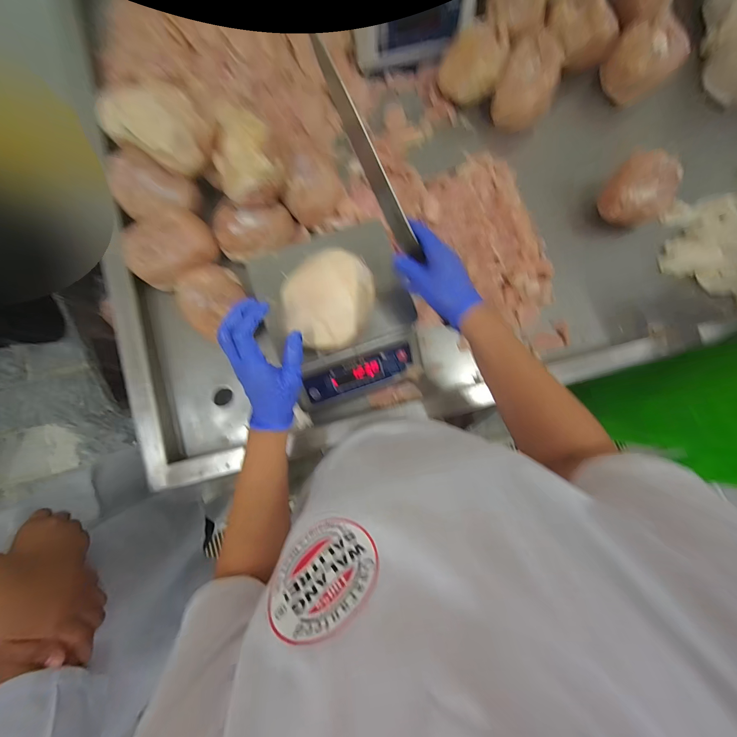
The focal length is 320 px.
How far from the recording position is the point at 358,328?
0.417m

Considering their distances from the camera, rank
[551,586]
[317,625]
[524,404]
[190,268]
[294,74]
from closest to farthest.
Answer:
[551,586]
[317,625]
[524,404]
[190,268]
[294,74]

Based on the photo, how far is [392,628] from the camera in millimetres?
173

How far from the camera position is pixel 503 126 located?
66.7 cm

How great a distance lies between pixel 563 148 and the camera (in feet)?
2.279

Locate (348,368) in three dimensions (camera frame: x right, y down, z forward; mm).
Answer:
(-33, 0, 523)

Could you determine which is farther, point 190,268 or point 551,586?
point 190,268

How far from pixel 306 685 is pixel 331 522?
0.333 feet

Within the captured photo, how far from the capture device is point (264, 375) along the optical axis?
354 mm

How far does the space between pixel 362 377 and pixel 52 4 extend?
0.930 meters

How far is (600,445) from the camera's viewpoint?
0.344 meters

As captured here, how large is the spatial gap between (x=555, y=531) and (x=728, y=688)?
0.080 meters

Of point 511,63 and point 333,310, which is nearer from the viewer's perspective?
point 333,310

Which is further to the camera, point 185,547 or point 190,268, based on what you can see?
point 185,547

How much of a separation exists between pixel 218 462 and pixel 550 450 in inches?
19.01

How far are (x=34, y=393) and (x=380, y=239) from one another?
162.8 centimetres

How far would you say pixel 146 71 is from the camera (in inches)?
21.14

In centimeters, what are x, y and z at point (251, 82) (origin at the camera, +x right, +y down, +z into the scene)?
(-21.1, -51.4, 56.9)

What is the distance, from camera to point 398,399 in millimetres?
569

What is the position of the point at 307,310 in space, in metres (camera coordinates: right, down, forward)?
(-0.076, -0.074, 0.399)

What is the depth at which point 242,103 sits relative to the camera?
1.913 ft

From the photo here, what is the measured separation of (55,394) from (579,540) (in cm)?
179.8

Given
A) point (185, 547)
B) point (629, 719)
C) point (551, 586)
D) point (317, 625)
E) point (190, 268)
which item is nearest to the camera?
point (629, 719)
